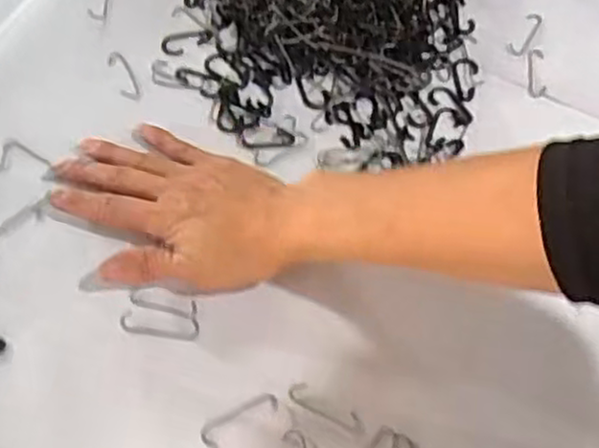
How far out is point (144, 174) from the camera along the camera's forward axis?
1.451ft

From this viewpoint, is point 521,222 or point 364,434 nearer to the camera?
point 521,222

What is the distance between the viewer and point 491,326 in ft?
1.367

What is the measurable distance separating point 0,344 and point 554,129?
1.213 ft

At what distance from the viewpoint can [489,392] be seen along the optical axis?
0.406 meters

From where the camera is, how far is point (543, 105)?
0.497 meters

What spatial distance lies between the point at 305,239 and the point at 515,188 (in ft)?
0.377

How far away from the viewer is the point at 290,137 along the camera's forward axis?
0.479 metres

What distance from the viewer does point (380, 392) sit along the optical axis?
404 millimetres

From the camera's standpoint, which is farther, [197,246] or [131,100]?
[131,100]

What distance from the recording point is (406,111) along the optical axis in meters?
0.488

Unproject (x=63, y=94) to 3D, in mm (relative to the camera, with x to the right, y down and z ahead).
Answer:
(-159, -88, 489)

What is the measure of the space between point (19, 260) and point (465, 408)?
0.271 m

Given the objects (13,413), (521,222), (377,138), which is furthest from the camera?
(377,138)

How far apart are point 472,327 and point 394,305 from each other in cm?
4.5

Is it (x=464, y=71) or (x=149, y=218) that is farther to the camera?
(x=464, y=71)

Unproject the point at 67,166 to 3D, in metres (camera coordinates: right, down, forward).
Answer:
(-0.144, -0.036, 0.453)

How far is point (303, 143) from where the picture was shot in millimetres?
478

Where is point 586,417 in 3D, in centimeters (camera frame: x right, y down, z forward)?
(15.7, 10.6, 40.4)

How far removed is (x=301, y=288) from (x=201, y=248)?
0.064 metres

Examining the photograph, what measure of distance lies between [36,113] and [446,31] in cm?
29.0

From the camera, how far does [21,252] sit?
0.438 m

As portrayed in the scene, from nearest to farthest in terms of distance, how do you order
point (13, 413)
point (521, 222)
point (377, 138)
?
point (521, 222) → point (13, 413) → point (377, 138)
